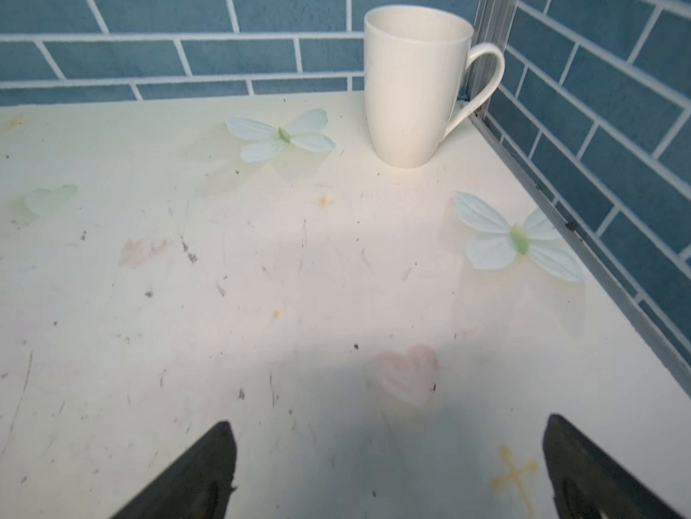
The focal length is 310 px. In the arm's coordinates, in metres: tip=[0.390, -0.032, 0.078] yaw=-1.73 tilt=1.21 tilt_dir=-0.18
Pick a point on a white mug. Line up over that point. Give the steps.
White mug: pixel (412, 87)
Where the gripper would land: (374, 477)
Error right in the image ~ 0.022 m
Error up in the image ~ 0.229 m
Image right, in the arm's axes = (cos(yaw), sin(yaw)) = (cos(-1.73), sin(-1.73)) = (-0.159, -0.987)
Image up, in the arm's axes = (-sin(yaw), cos(yaw)) = (0.987, -0.159)
Move = error right * image right + error up * image up = 0.022 * (-0.159, -0.987) + 0.229 * (0.987, -0.159) = (0.223, -0.058) m
New position = tip + move = (0.390, -0.032) + (0.223, -0.058) = (0.613, -0.090) m
Length of the move = sqrt(0.223**2 + (-0.058)**2) = 0.230 m
Lined up before moving (within 0.02 m)? 0.230 >= 0.02, so no
